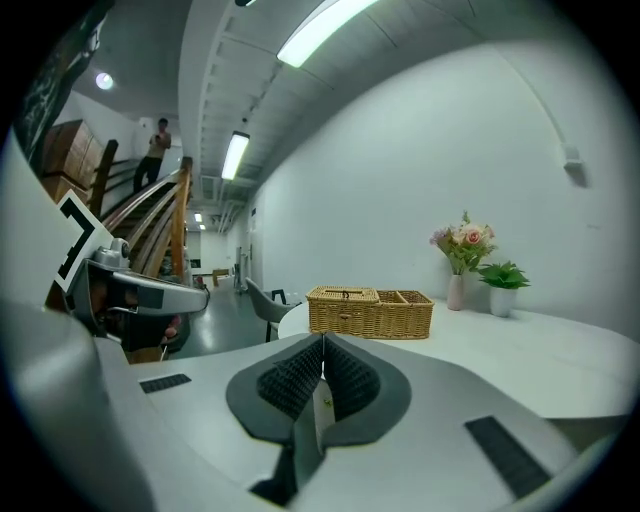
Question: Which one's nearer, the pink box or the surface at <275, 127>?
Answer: No pink box visible

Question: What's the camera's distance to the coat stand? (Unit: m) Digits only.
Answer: Not in frame

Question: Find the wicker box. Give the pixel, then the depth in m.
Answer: <370, 312>, 0.34 meters

